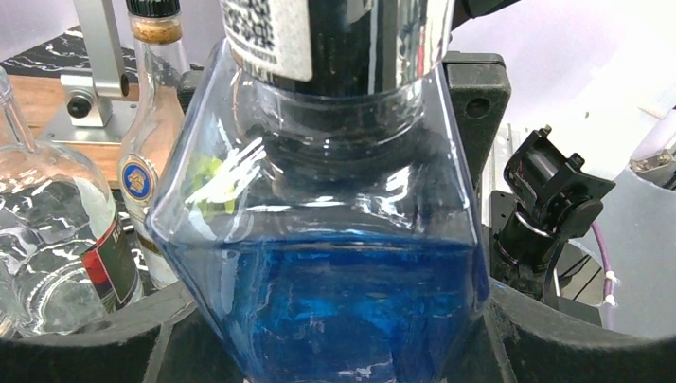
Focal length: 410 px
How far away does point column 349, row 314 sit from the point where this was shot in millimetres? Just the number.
75

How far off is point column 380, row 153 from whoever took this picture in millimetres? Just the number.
71

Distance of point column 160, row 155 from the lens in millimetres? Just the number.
283

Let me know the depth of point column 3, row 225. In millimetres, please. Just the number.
249

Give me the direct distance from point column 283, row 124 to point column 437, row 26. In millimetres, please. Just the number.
29

